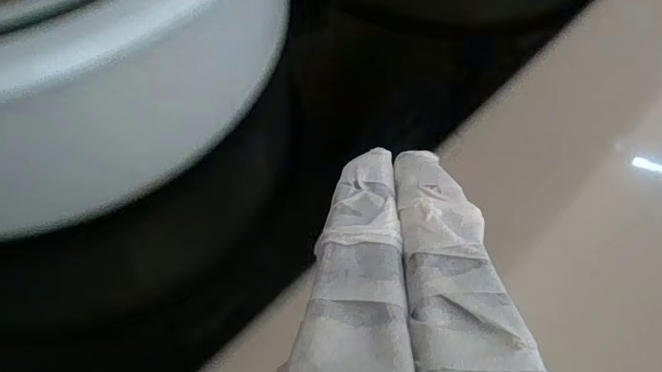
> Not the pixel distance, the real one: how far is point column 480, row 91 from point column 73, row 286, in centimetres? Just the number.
26.0
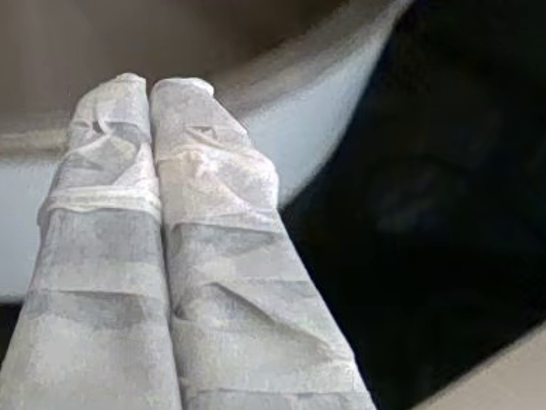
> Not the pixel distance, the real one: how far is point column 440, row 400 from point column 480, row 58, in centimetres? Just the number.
18.7
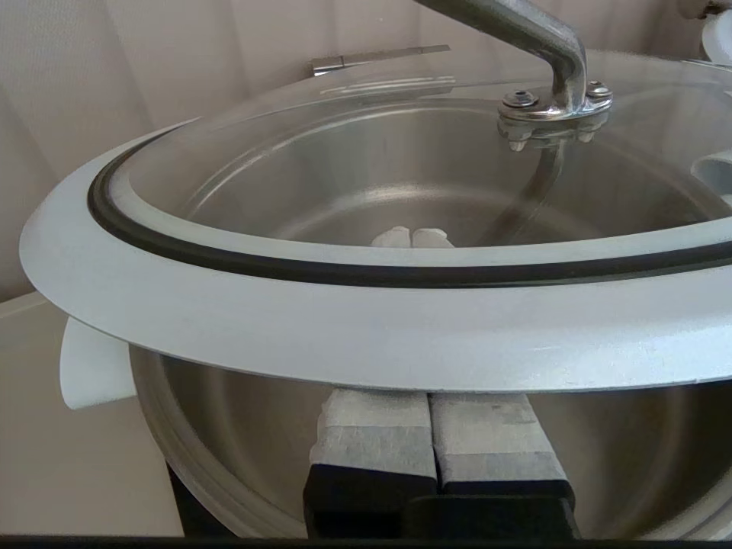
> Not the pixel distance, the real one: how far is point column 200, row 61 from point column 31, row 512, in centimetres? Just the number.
31.9
